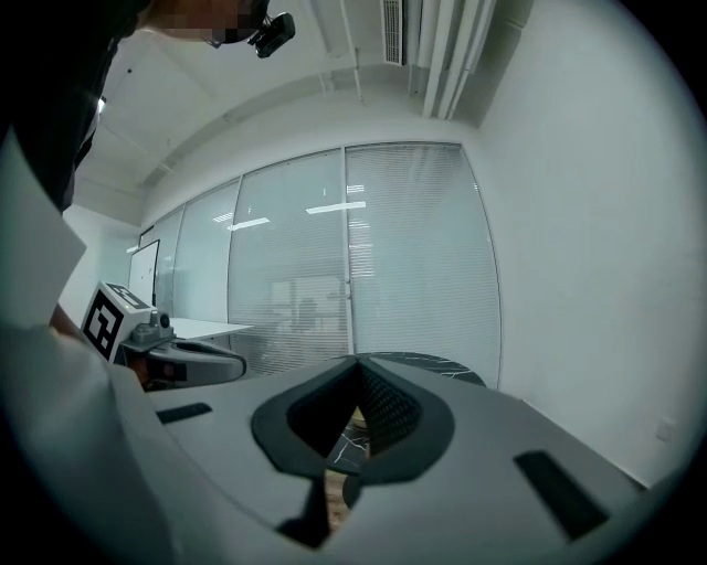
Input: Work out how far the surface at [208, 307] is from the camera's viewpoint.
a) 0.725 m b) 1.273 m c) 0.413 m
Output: b
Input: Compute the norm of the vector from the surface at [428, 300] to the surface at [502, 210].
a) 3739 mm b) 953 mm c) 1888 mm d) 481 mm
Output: b
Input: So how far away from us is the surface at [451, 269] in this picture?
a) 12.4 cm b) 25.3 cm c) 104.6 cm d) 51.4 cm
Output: c
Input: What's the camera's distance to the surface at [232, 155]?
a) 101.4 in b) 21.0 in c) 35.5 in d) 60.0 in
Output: d
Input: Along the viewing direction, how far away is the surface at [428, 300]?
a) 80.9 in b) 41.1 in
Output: b
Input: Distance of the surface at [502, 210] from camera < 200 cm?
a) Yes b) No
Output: a
